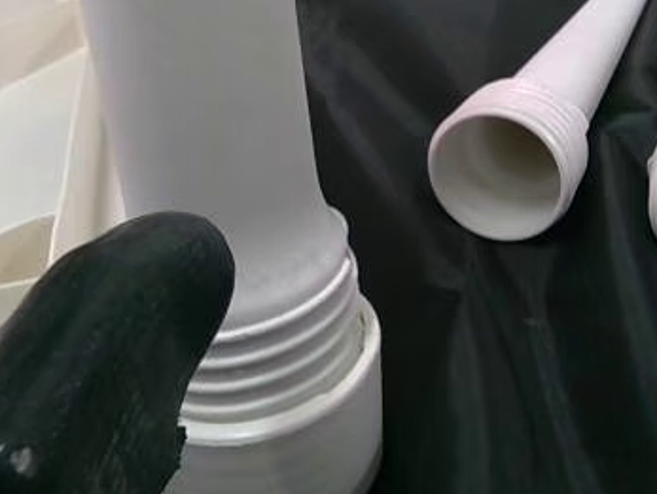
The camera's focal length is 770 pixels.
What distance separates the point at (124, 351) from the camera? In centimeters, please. 7.3 centimeters
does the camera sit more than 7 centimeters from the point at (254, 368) yes
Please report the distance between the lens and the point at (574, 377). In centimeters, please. 18.4 centimeters
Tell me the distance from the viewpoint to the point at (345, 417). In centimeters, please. 16.1 centimeters
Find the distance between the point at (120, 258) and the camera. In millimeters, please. 79 millimeters
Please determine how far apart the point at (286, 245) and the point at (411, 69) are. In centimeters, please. 24.4 centimeters
